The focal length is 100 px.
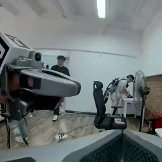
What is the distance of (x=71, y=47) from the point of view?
3.58 meters

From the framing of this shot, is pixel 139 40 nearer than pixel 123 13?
No

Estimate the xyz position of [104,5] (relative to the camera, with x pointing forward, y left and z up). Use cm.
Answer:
(195.1, -40.2, 172.8)

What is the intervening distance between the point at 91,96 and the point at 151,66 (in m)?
2.10

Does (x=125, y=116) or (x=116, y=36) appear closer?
(x=125, y=116)

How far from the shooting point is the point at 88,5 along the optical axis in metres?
2.69

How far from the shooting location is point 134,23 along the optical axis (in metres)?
2.68

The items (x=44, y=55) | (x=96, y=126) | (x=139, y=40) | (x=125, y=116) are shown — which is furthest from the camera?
(x=44, y=55)

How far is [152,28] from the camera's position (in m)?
2.13

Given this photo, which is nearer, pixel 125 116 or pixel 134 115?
pixel 125 116

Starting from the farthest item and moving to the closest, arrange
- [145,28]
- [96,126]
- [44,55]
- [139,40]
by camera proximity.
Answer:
[44,55], [139,40], [145,28], [96,126]

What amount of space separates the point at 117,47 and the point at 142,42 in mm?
939

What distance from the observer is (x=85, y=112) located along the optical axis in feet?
11.12

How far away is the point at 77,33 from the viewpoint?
3.54 metres

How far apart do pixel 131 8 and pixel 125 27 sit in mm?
939

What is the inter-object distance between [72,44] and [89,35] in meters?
0.67

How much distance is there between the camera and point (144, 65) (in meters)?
2.63

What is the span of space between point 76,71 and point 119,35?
1.96 meters

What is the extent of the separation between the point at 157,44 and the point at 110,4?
5.525ft

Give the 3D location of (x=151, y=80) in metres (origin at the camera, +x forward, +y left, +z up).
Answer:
(2.285, -1.917, 0.038)

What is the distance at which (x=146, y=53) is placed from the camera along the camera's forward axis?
2.51 metres

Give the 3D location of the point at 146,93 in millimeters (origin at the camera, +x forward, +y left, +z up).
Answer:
(1496, -1133, -234)

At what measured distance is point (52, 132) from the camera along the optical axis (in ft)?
7.19
